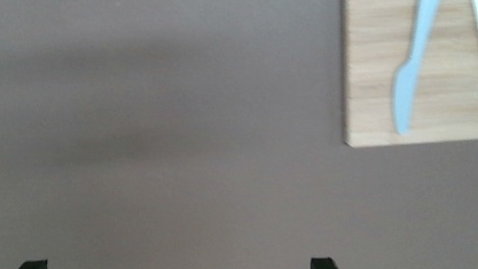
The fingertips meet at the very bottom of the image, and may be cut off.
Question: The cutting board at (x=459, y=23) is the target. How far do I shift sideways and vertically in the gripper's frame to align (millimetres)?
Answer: Right 274 mm / up 110 mm.

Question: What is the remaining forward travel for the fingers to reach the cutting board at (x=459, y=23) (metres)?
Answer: 0.306 m.

